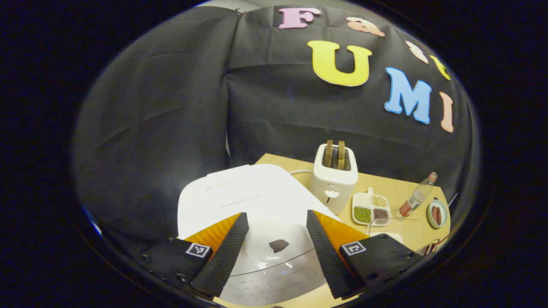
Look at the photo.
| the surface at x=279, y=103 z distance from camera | 51.3 cm |
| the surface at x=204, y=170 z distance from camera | 58.1 cm |
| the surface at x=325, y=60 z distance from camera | 33.2 cm |
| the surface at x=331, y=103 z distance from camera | 43.4 cm |
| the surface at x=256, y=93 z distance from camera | 52.6 cm |
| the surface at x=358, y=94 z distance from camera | 37.1 cm |
